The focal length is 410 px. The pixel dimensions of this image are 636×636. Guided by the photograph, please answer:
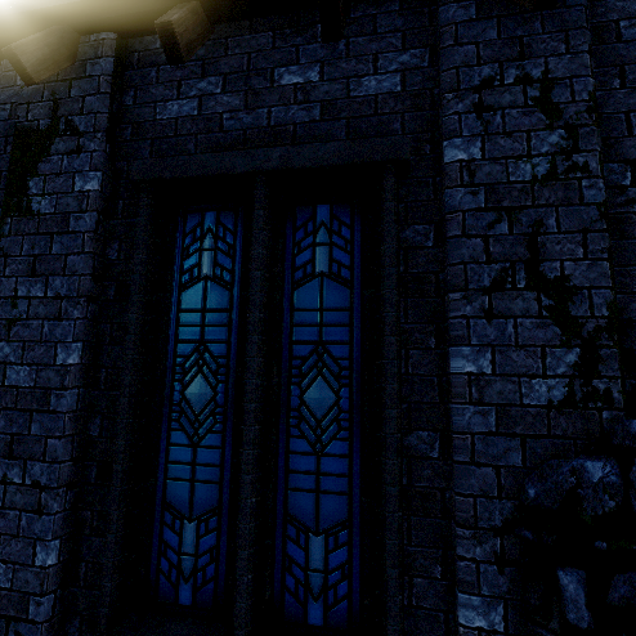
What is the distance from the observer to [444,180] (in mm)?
3016

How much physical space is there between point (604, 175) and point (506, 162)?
0.61 meters

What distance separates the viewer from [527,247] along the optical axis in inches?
111

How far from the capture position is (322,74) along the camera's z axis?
3.49m

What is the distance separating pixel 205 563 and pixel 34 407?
1829 millimetres

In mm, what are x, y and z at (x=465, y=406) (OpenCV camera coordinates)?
(938, 564, 2714)

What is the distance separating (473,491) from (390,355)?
97cm

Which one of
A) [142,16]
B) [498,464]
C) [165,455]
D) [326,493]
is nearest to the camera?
[498,464]

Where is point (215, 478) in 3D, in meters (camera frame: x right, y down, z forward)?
(-0.81, 1.26, 3.20)

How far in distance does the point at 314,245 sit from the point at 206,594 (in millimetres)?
2816

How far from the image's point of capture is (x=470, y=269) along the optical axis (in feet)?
9.33

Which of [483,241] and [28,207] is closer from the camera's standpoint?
[483,241]

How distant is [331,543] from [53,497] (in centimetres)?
213

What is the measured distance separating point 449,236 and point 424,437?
141cm

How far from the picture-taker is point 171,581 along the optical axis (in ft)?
10.3

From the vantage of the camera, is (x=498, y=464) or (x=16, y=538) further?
(x=16, y=538)

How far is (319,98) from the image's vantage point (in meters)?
3.46

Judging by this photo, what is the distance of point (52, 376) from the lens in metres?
3.20

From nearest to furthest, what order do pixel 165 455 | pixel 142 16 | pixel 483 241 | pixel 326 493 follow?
pixel 483 241, pixel 326 493, pixel 165 455, pixel 142 16

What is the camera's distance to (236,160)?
3324 mm

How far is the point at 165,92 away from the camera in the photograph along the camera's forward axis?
146 inches

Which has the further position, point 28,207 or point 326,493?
point 28,207

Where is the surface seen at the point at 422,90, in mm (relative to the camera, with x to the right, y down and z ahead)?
(829, -1814, 3330)
